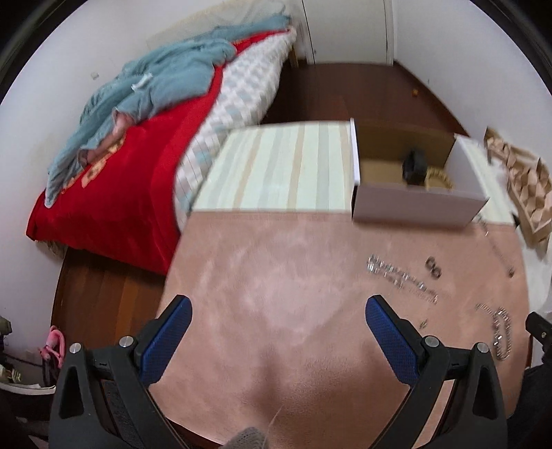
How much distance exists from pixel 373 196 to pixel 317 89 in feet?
4.984

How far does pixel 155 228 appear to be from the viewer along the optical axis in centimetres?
36.1

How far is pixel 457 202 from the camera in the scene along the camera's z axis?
0.179 m

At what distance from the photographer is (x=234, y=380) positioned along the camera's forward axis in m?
0.195

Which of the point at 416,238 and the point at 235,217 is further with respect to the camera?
the point at 235,217

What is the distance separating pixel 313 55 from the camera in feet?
5.157

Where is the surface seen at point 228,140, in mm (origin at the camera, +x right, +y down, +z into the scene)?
(-102, -194, 398)

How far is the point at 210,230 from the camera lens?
29.8 centimetres

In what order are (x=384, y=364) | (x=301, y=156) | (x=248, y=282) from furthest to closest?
1. (x=301, y=156)
2. (x=248, y=282)
3. (x=384, y=364)

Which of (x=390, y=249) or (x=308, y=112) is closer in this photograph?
(x=390, y=249)

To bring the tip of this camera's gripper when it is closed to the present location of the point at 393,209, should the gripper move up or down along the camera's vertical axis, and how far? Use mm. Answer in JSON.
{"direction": "up", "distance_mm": 64}

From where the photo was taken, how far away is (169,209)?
1.066 ft

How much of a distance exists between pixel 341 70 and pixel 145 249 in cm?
207.2

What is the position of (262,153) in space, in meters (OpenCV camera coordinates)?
(-0.026, -0.143, 0.354)

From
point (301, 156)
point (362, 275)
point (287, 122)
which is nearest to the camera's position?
point (362, 275)

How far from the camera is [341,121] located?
1.048m

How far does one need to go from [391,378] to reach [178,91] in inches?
29.42

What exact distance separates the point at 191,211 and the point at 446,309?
15.47 inches

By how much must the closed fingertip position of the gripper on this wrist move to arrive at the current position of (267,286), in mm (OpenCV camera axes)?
(-12, 26, 111)

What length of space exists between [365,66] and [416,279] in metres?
2.250

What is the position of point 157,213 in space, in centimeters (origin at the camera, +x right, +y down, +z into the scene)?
(-21.3, -3.7, 33.2)

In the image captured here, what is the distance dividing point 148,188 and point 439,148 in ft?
1.592

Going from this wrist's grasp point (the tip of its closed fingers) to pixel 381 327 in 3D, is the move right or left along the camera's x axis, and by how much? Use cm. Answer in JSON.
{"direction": "right", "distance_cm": 5.2}

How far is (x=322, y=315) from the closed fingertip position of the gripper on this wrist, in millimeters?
110

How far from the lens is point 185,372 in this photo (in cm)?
20.5

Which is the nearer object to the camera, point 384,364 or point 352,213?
point 384,364

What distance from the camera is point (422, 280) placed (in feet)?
0.665
